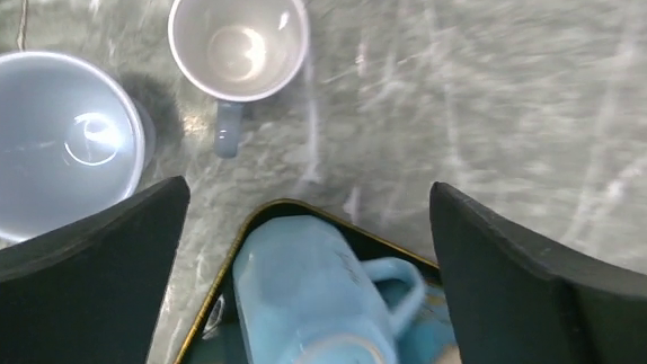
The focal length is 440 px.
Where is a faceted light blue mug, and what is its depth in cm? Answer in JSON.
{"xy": [321, 331], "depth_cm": 19.7}
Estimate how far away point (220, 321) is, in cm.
30.2
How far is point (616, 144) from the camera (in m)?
0.373
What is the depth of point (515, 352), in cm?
8.2
